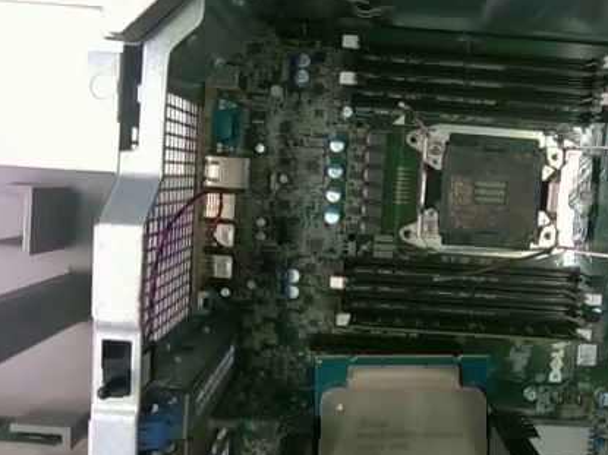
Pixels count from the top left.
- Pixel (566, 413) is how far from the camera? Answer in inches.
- 13.5 in
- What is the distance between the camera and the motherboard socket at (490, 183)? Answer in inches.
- 13.1 in
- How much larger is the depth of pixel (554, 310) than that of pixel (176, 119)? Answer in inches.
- 2.4 in
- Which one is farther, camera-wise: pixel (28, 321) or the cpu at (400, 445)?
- Pixel (28, 321)
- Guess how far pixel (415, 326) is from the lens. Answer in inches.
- 13.5 in
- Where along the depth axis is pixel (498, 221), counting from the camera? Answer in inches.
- 13.1 in
